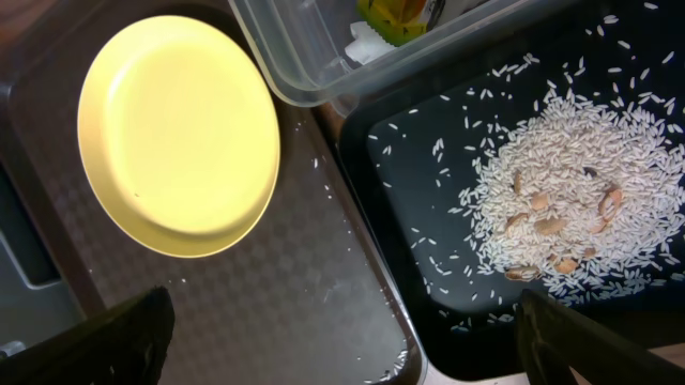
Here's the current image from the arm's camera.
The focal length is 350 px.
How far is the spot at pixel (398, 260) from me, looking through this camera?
around 25.3 cm

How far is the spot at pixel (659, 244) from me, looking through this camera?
around 21.1 cm

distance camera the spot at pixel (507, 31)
around 21.1 cm

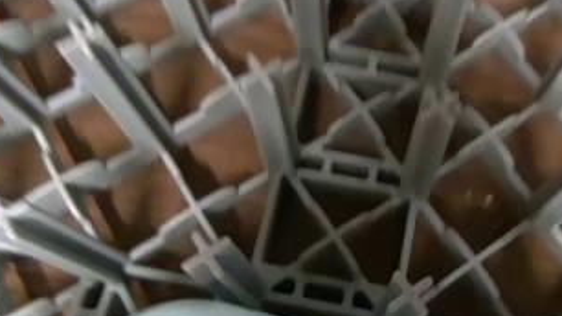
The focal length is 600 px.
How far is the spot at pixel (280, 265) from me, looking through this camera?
around 23.5 cm

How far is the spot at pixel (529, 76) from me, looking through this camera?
around 25.1 cm

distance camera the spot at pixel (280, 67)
around 26.3 cm

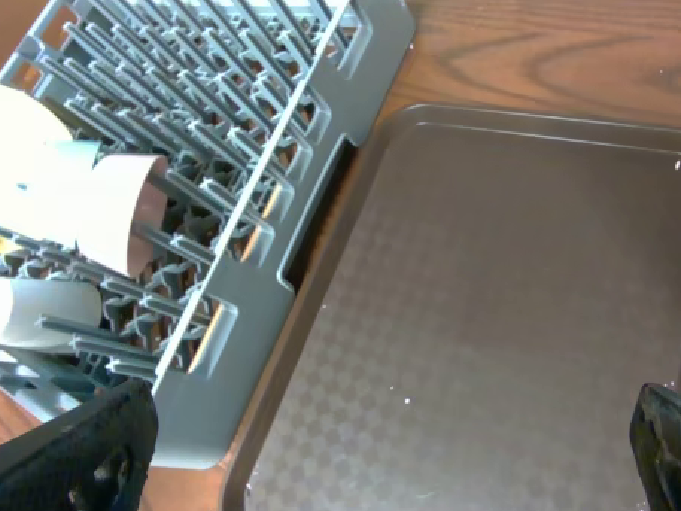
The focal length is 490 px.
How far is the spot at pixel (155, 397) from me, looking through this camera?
around 35.4 cm

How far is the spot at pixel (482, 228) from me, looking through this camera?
around 38.6 cm

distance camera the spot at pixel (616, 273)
around 32.7 cm

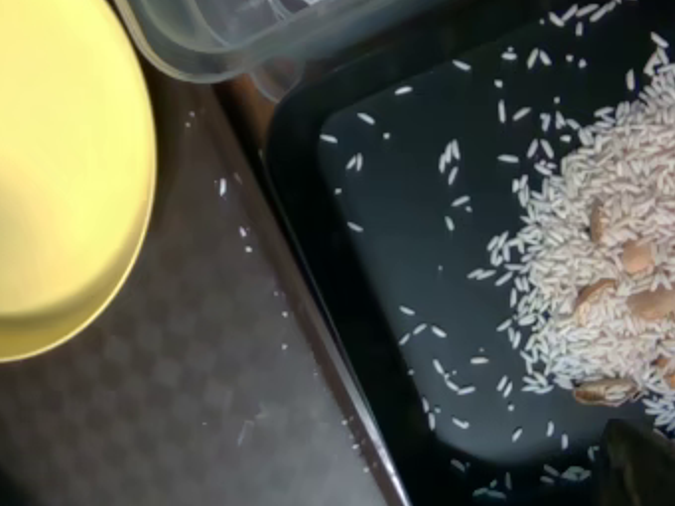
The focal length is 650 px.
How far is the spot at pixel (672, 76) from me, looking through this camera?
around 22.4 cm

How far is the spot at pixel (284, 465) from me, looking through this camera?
around 27.5 cm

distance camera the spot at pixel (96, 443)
around 28.8 cm

